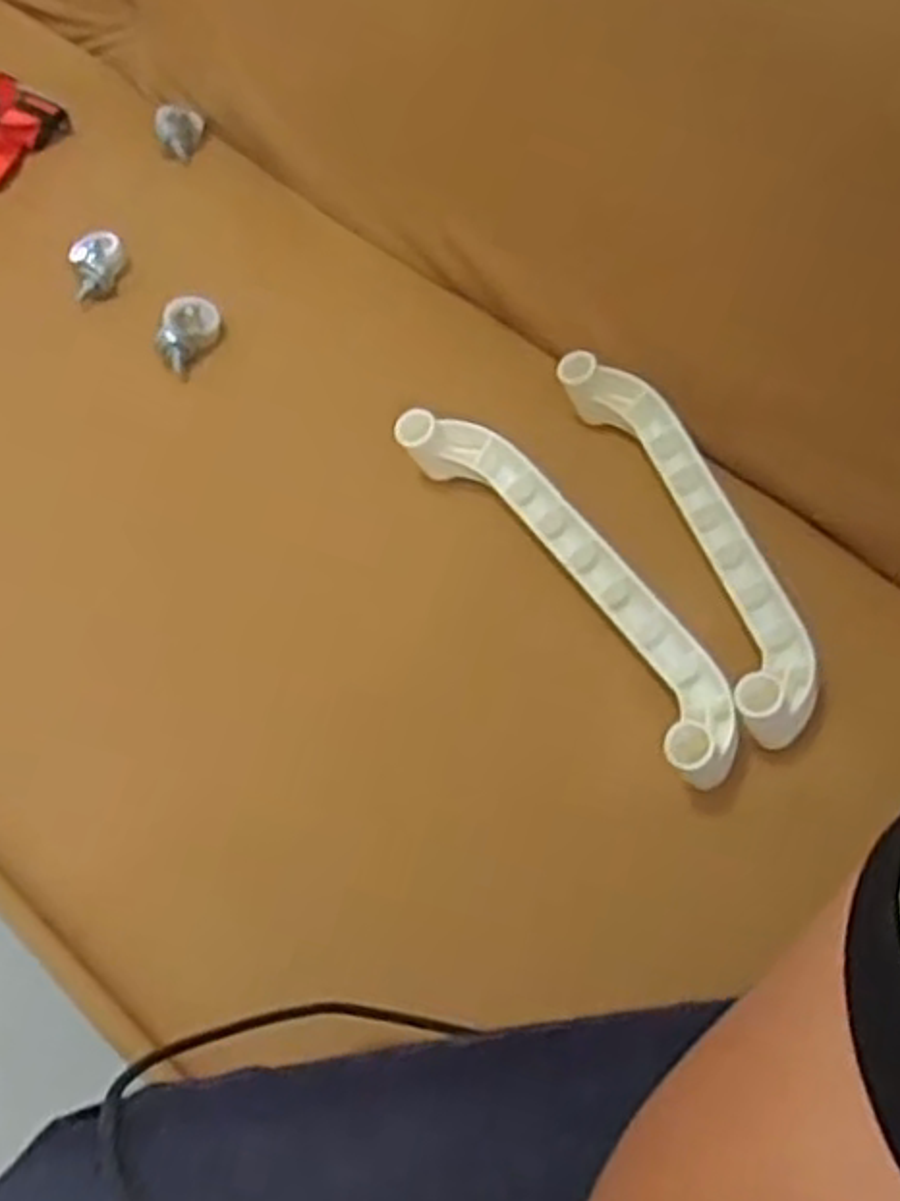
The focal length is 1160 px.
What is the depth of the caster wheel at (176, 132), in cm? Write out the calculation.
Edges: (180, 104), (180, 162)
Real span ≈ 4.7 cm
Span in pixels = 162 - 104 = 58 px
Depth = focal length * real span / span in pixels = 1160 * 4.7 / 58 = 94.0 cm
